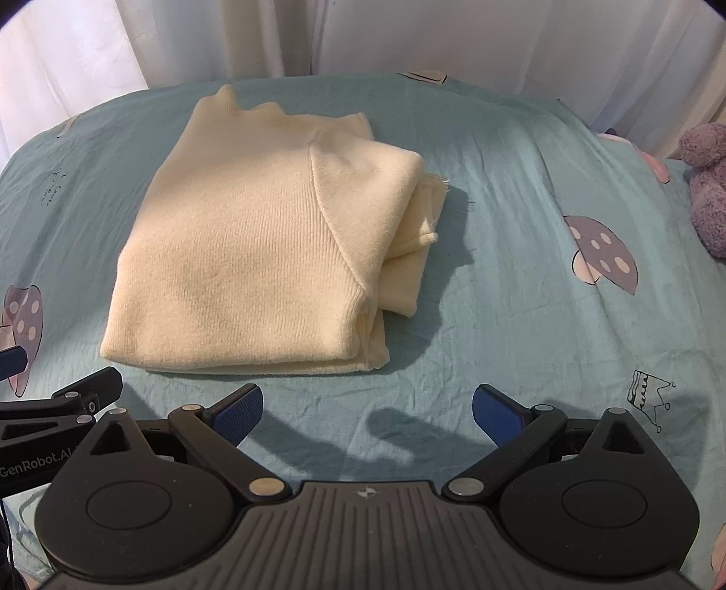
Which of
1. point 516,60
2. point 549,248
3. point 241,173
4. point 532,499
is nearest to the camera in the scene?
point 532,499

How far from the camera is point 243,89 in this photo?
0.35 m

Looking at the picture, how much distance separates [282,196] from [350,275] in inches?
2.92

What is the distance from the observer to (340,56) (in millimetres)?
432

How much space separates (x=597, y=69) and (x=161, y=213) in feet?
2.17

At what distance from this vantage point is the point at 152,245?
7.13 inches

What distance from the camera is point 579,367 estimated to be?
0.22 m

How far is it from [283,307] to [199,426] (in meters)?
0.11

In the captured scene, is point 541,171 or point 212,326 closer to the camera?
point 212,326

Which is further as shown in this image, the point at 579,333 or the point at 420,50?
the point at 420,50

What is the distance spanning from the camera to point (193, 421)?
79mm

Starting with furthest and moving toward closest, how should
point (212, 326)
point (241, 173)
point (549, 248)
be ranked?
1. point (549, 248)
2. point (241, 173)
3. point (212, 326)

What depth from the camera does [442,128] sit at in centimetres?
31.8

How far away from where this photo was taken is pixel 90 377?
0.12 metres

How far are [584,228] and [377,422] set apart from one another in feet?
0.86

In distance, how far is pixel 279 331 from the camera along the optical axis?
0.18 metres

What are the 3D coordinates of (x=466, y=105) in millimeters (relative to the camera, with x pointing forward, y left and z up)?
(341, -119, 242)

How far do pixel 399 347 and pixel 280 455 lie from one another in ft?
0.33

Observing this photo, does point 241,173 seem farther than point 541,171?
No

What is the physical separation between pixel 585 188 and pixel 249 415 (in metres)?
0.38

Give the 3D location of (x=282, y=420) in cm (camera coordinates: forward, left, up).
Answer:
(19.1, 5.0, -6.7)

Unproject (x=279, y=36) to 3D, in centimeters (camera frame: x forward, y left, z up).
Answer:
(36.3, 12.7, 39.5)

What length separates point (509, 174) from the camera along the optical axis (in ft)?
0.96
